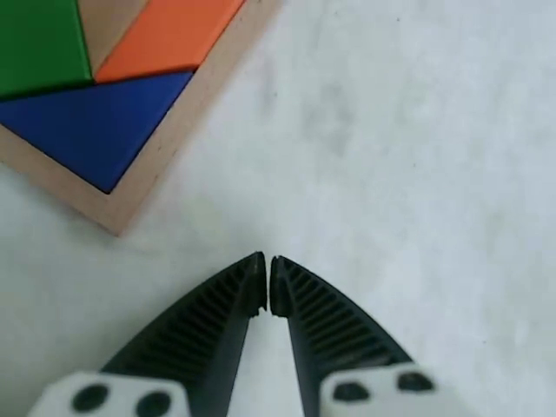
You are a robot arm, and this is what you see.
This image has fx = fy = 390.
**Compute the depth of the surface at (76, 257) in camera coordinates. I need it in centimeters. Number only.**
14.4

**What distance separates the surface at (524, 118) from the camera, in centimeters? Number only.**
16.8

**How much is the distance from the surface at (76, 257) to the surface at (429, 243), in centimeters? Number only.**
13.6

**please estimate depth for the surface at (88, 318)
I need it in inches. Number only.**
5.6

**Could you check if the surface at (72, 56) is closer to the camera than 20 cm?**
Yes

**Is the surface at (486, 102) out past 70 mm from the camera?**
Yes

